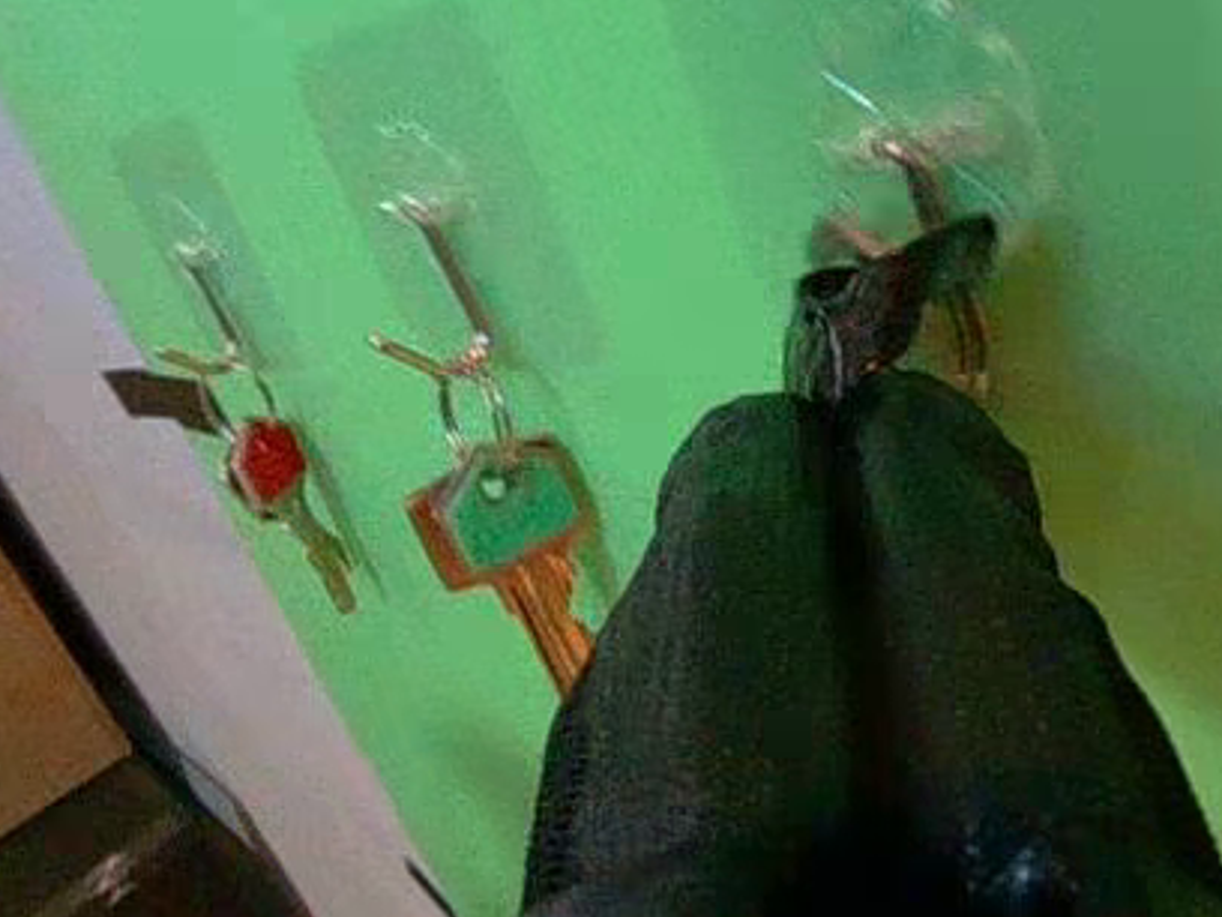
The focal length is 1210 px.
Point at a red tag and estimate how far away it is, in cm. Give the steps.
Position in the image: (268, 462)
Endpoints: (234, 488), (294, 434)
Span in pixels = √((294 - 234)² + (488 - 434)²) = 81 px
True span ≈ 1.7 cm
Depth = focal length · true span / span in pixels = 1210 · 1.7 / 81 = 25.4 cm
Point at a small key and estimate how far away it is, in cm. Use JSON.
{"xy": [507, 522], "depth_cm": 17.5}
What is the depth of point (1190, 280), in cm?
9.2
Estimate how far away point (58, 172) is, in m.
0.293
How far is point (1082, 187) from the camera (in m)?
0.095
